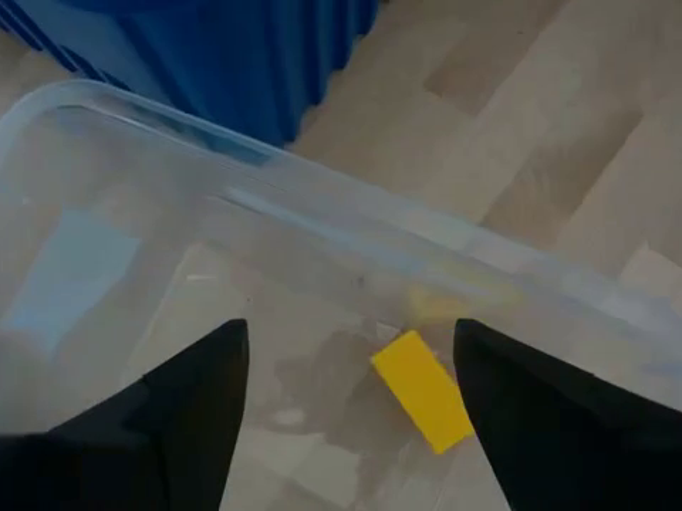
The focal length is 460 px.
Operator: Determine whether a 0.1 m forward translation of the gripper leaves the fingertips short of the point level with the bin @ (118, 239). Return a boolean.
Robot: true
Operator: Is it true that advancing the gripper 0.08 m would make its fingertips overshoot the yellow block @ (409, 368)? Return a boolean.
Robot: false
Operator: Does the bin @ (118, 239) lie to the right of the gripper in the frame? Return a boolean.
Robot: false
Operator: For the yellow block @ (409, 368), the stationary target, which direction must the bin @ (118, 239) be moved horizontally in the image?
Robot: right
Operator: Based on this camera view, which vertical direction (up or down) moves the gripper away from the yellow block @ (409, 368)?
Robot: up
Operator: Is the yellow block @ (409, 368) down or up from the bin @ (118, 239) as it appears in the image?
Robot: down
